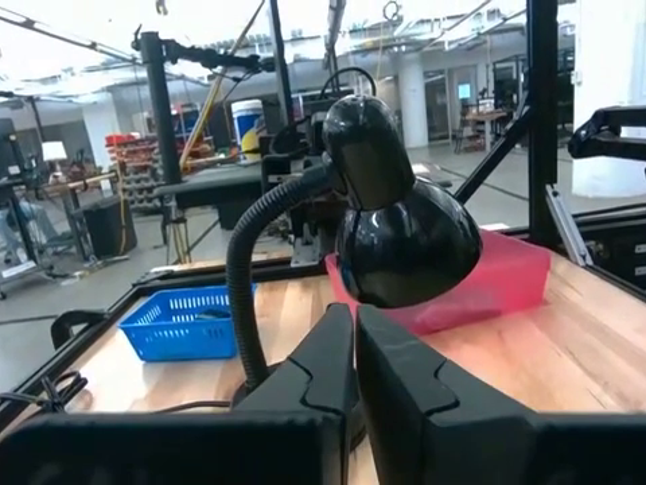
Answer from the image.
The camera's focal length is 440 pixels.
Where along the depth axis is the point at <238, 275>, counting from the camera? 0.38 m
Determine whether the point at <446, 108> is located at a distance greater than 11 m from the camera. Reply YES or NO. NO
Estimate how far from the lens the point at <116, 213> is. 4.14 m
